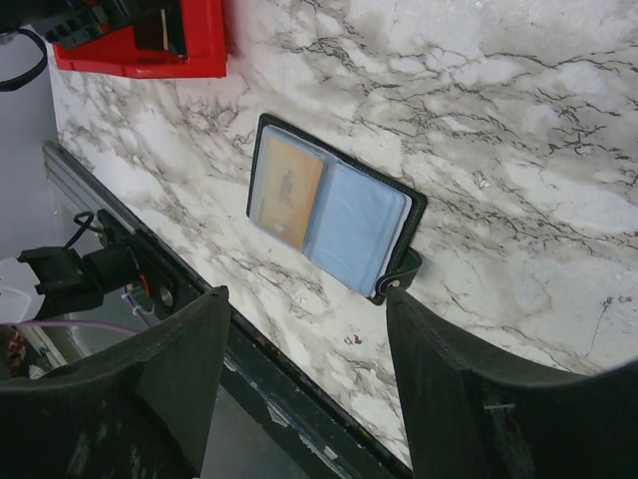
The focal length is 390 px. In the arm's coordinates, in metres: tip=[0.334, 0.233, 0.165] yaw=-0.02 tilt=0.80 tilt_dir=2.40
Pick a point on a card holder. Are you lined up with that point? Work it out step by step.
Card holder: pixel (340, 212)
Spot straight below the gripper: (452, 204)
Gap right in the image ≈ -0.084 m
Gap up in the image ≈ -0.018 m
Image right, in the arm's axes = (cos(yaw), sin(yaw)) = (cos(-0.02), sin(-0.02)) = (1.000, -0.020)
Image up, in the arm's axes = (-sin(yaw), cos(yaw)) = (0.020, 1.000)
Move = gap right × image right + gap up × image up = -0.084 × (1.000, -0.020) + (-0.018) × (0.020, 1.000) = (-0.084, -0.016) m
Goal = tip + move = (0.334, 0.233) + (-0.084, -0.016) = (0.250, 0.217) m
Length of the move = √((-0.084)² + (-0.016)²) = 0.086 m
Lined up (within 0.02 m)? 0.086 ≥ 0.02, so no
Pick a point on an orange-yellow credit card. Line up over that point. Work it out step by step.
Orange-yellow credit card: pixel (289, 179)
Spot straight below the gripper: (452, 204)
Gap right in the image ≈ -0.131 m
Gap up in the image ≈ 0.003 m
Image right, in the arm's axes = (cos(yaw), sin(yaw)) = (cos(-0.02), sin(-0.02)) = (1.000, -0.020)
Image up, in the arm's axes = (-sin(yaw), cos(yaw)) = (0.020, 1.000)
Move = gap right × image right + gap up × image up = -0.131 × (1.000, -0.020) + 0.003 × (0.020, 1.000) = (-0.131, 0.006) m
Goal = tip + move = (0.334, 0.233) + (-0.131, 0.006) = (0.203, 0.239) m
Length of the move = √((-0.131)² + 0.006²) = 0.131 m
Already lined up (within 0.02 m)? 0.131 ≥ 0.02, so no
